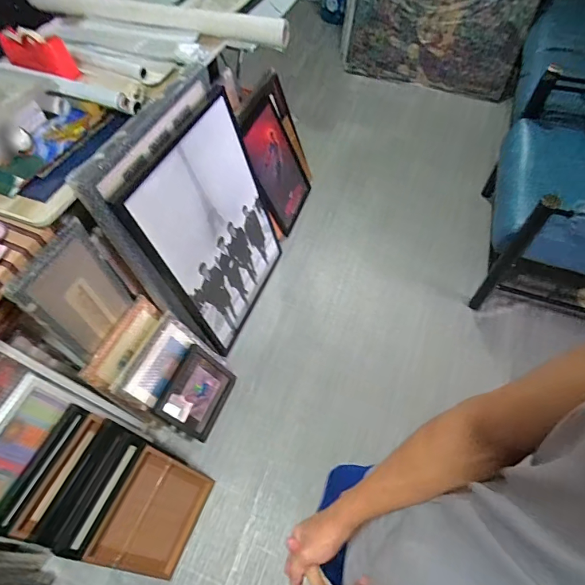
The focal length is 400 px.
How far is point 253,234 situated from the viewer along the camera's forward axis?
1.557 m

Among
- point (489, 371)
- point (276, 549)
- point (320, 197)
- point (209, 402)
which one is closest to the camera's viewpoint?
point (276, 549)

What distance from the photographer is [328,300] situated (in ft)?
5.533

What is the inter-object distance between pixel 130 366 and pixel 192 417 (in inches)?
10.75

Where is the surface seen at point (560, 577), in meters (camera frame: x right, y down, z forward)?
(0.137, 0.146, 0.202)

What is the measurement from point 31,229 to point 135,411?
0.623 metres

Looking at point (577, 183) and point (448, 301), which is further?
point (448, 301)

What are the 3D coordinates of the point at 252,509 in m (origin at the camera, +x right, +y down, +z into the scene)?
(-0.125, 0.672, 1.228)

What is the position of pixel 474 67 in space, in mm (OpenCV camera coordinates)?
(1076, -1331, 2345)

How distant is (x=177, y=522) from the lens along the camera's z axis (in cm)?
114.7

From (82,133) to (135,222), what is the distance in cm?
26.3

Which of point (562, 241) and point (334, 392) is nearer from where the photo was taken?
point (562, 241)

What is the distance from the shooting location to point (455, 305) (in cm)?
165.9

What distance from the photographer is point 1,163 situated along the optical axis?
92.2 centimetres

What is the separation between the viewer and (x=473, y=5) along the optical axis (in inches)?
87.09

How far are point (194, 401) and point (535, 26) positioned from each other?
8.622ft

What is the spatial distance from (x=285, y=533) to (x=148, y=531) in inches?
15.59

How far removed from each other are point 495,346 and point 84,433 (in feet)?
4.831

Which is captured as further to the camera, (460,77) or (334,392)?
(460,77)

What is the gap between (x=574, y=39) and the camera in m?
2.121

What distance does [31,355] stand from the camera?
39.89 inches

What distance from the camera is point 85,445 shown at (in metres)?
1.075

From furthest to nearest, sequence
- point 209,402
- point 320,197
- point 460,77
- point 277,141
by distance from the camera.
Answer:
point 460,77, point 320,197, point 277,141, point 209,402
